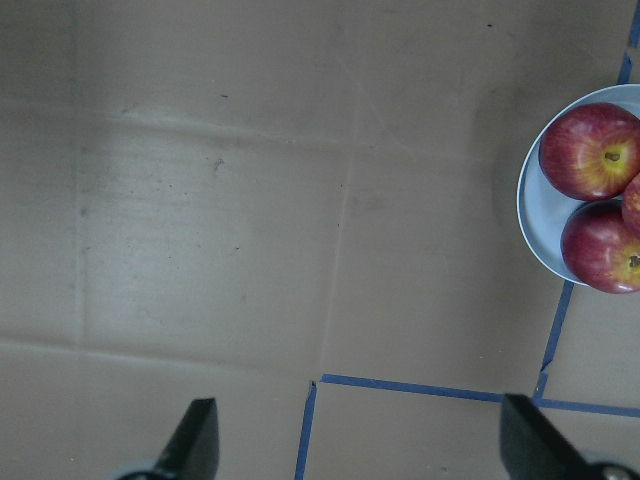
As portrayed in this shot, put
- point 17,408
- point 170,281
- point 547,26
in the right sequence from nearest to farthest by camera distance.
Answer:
point 547,26 < point 170,281 < point 17,408

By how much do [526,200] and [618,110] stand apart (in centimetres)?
10.3

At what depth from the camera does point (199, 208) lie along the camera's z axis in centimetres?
44.1

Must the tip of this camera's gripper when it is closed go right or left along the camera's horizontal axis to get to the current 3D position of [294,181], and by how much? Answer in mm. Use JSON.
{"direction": "left", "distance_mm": 37}

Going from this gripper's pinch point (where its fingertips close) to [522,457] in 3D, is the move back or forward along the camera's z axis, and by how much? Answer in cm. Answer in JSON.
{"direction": "back", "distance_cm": 3.2}

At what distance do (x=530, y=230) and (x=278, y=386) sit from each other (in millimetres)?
296

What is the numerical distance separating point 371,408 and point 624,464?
295 mm

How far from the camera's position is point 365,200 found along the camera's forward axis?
43.9cm

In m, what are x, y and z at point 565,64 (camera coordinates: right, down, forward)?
(0.216, -0.156, 0.408)

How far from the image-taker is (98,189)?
0.44 m

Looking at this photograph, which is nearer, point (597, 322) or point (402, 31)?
point (402, 31)

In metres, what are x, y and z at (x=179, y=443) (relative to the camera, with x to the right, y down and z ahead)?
(-0.036, 0.051, 0.118)

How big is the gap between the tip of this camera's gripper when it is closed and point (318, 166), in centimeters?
29.9

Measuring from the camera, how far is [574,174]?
0.37 metres

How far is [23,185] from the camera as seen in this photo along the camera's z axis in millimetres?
435

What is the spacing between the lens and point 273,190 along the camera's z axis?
17.19 inches

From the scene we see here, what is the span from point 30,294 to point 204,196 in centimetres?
20.5

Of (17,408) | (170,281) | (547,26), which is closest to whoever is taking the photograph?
(547,26)

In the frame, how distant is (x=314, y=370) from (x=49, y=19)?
407 millimetres

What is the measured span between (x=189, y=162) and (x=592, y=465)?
15.49 inches

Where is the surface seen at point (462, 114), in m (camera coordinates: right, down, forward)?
(0.127, -0.115, 0.419)

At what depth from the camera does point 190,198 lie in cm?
43.8

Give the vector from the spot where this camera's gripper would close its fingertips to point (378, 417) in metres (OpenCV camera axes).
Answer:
(0.049, 0.131, 0.337)

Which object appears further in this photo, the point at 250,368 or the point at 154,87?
the point at 250,368

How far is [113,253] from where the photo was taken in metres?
0.45

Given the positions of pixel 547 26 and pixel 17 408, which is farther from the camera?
pixel 17 408

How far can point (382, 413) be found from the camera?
0.50 m
